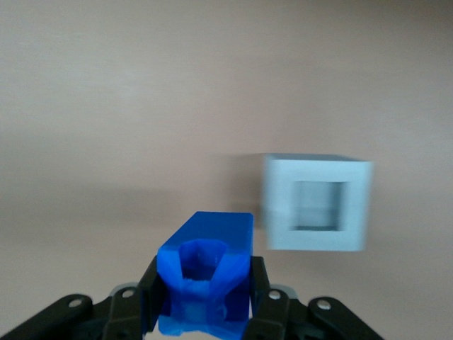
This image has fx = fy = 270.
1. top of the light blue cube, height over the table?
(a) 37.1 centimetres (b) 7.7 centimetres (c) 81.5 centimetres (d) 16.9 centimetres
(b) 7.7 centimetres
